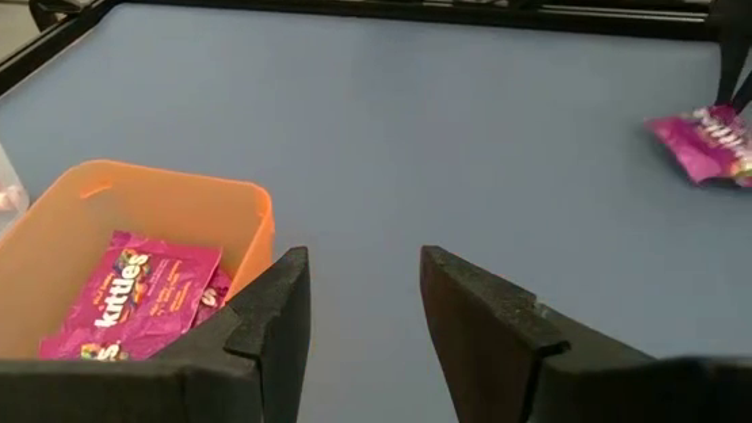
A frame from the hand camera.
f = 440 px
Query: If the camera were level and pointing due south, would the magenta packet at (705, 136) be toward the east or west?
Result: West.
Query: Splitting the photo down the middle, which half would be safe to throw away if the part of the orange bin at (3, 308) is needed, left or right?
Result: Right.
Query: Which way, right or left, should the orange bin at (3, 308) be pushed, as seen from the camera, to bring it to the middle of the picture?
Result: Right.
